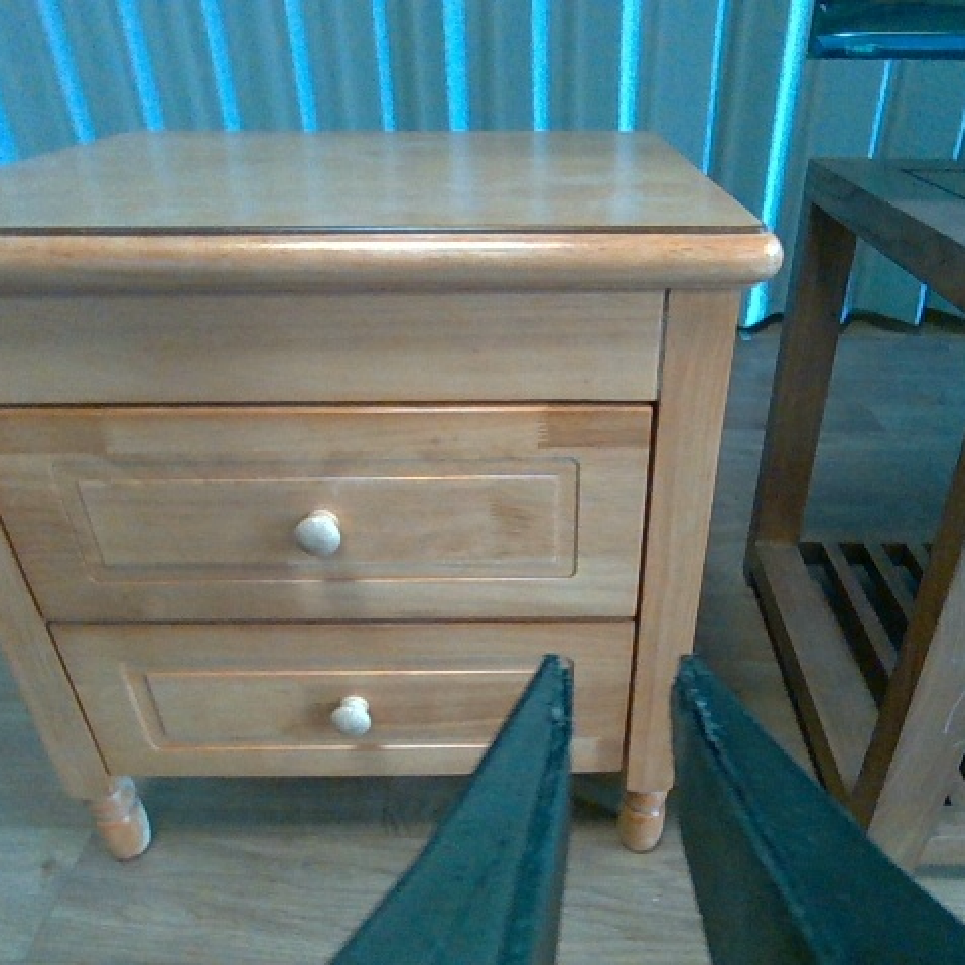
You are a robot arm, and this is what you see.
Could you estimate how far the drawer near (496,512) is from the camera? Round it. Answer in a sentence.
Measured from the camera, the drawer near (496,512) is 46 cm away.
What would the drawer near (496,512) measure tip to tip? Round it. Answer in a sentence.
Physically, the drawer near (496,512) is about 37 cm in length.
